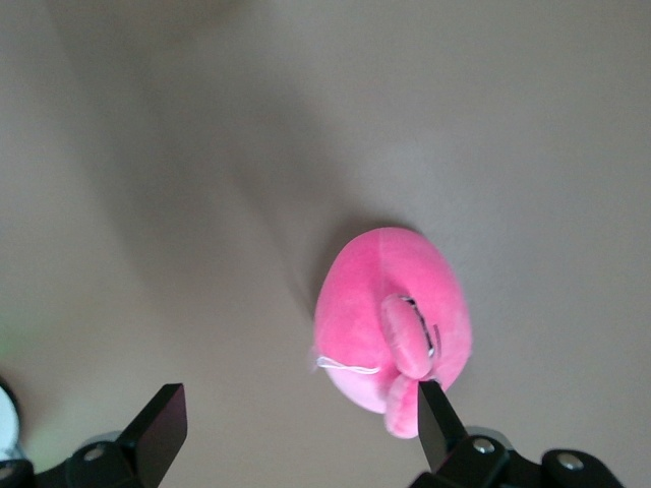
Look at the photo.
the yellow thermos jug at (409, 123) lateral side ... Not in the image.
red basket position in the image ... Not visible.
